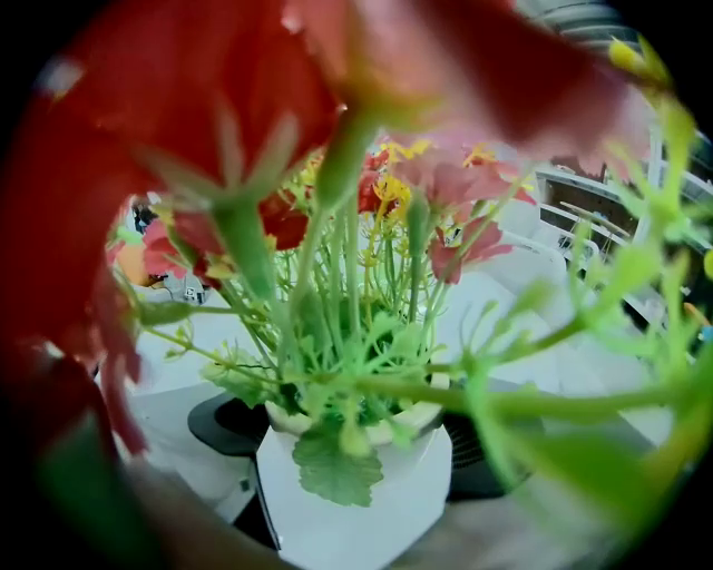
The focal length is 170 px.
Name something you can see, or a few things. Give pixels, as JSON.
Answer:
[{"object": "white flower pot", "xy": [357, 507]}]

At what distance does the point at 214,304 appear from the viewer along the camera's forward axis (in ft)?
3.41
